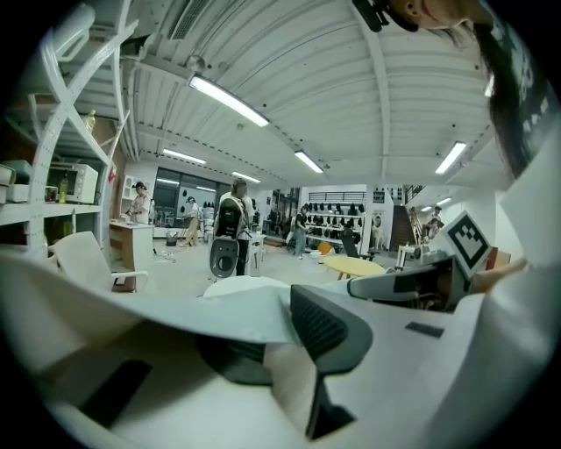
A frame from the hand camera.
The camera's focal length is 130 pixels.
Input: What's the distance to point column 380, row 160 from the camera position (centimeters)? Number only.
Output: 268.4
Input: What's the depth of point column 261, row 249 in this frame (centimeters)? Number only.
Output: 224.5
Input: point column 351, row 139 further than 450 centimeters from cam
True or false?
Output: False.
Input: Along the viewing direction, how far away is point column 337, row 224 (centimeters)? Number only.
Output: 384.2
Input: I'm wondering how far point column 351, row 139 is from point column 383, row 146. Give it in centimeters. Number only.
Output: 64.8
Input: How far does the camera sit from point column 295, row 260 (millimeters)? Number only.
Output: 3572
